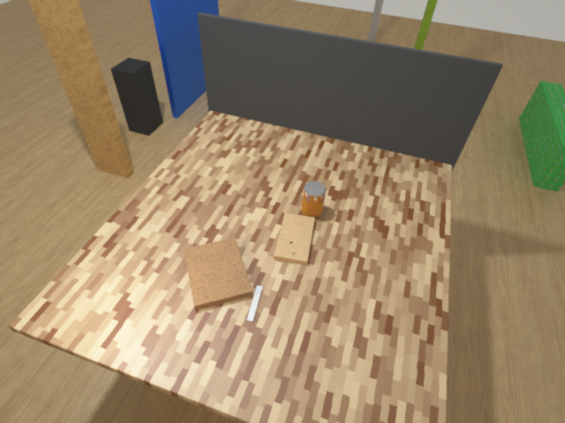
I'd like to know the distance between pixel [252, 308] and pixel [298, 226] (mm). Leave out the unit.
325
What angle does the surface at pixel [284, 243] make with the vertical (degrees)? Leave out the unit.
90
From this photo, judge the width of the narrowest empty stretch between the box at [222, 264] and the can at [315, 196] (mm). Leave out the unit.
258
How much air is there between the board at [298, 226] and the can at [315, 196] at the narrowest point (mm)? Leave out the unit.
11
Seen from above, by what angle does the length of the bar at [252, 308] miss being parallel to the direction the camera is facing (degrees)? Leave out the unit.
9
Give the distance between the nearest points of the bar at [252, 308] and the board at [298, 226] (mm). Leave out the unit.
106
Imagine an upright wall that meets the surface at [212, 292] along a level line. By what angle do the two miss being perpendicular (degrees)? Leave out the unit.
0
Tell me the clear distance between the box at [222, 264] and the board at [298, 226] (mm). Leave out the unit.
96
